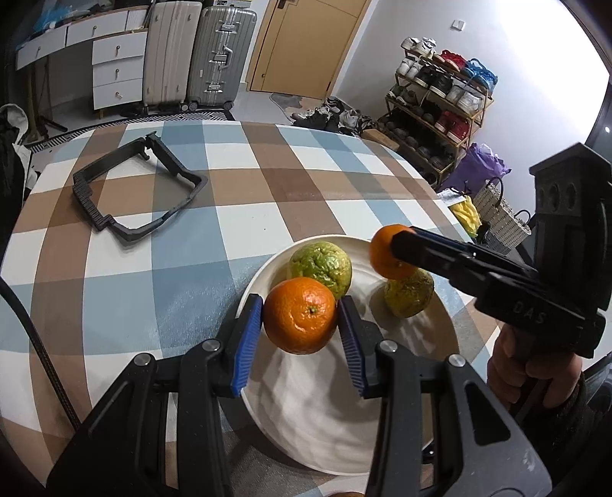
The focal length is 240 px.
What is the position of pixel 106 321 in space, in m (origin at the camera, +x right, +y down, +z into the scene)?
(-0.164, 0.069, 0.141)

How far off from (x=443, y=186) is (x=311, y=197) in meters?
1.561

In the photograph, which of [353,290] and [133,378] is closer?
[133,378]

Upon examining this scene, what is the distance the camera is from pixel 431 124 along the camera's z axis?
4.629 ft

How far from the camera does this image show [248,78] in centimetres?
201.6

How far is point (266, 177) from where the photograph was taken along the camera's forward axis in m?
0.326

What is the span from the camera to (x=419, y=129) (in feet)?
5.359

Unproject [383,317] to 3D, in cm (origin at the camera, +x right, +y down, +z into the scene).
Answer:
(8.9, 8.2, 22.8)

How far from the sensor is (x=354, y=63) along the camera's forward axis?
215.3 centimetres

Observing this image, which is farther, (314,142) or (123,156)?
(314,142)

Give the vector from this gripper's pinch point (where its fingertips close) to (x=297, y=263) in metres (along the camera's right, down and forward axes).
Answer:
(-0.002, -0.016, 0.057)

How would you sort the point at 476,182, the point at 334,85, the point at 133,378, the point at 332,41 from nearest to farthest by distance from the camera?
the point at 133,378, the point at 476,182, the point at 332,41, the point at 334,85

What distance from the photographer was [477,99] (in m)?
1.041

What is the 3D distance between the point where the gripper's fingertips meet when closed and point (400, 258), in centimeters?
10.4

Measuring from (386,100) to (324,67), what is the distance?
105.6 cm

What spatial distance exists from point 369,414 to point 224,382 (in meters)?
0.168

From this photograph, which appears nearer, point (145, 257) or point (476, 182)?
point (145, 257)

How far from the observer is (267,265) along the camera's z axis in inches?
7.64

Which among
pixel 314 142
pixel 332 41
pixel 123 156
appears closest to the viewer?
pixel 123 156

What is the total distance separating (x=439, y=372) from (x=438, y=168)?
1799 millimetres

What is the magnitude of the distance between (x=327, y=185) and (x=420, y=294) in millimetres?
223

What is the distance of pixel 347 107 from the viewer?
2.303 meters

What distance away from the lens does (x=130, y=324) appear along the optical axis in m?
0.150

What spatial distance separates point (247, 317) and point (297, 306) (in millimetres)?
26

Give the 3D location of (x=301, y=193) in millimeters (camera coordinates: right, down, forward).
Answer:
(2, -65, 326)

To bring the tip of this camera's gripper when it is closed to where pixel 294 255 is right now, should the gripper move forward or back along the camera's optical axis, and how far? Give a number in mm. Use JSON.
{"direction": "forward", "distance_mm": 65}

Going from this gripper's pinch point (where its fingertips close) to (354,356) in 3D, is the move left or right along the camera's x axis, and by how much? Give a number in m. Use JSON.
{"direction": "right", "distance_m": 0.021}
